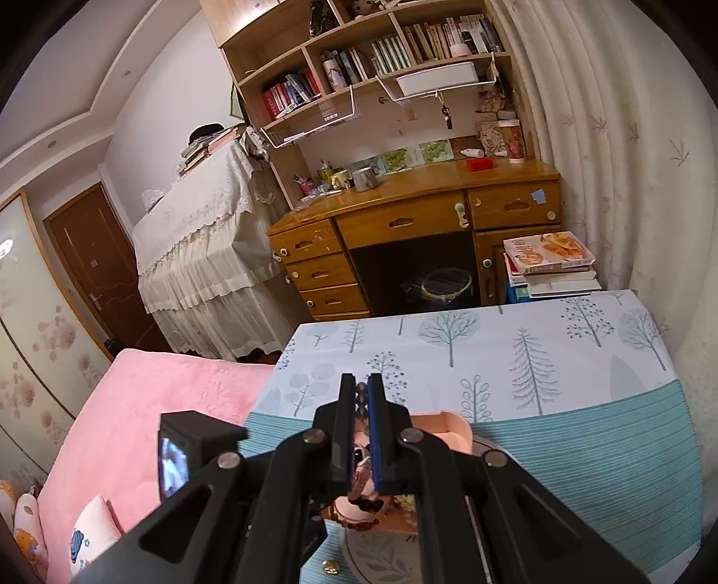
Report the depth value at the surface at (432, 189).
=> roughly 82.4 cm
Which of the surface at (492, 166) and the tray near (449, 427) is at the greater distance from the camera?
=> the surface at (492, 166)
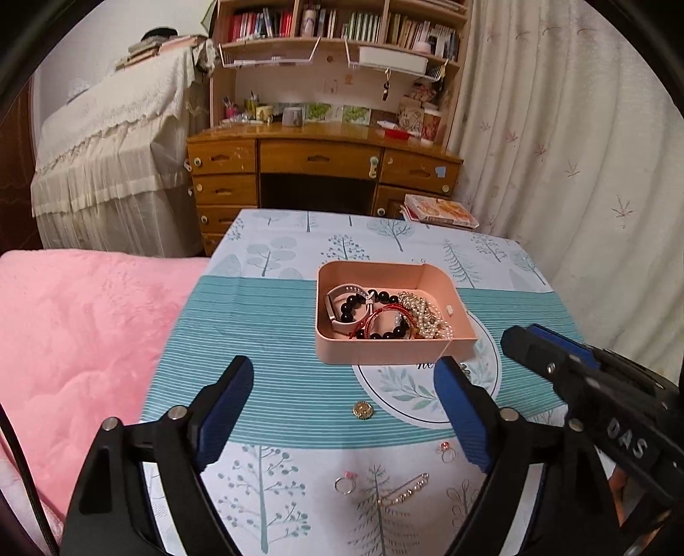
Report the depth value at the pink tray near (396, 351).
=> roughly 26.4 cm
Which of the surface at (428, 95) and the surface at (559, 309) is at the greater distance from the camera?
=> the surface at (428, 95)
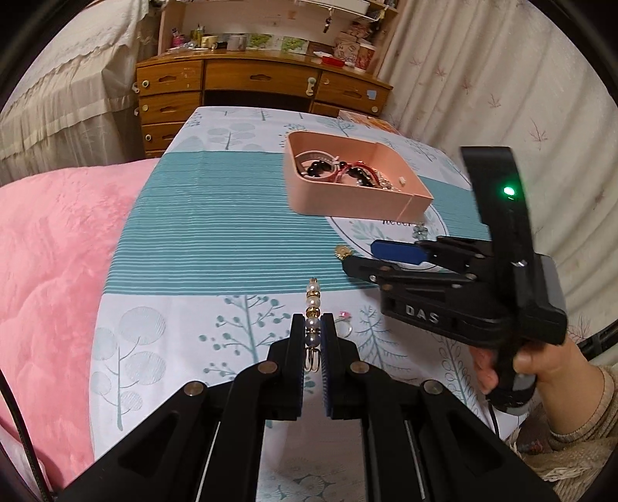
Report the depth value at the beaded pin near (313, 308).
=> roughly 12.5 cm
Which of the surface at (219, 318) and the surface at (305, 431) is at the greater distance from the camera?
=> the surface at (219, 318)
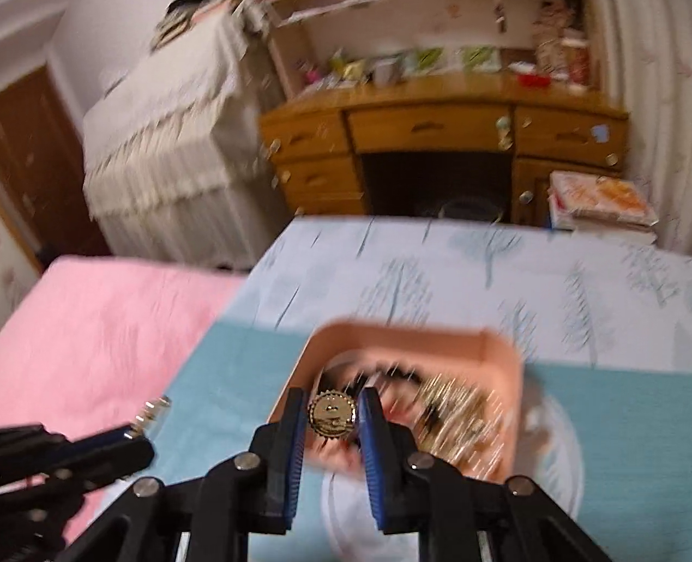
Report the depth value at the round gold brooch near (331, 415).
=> roughly 11.5 cm
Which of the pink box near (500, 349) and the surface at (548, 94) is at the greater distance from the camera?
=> the surface at (548, 94)
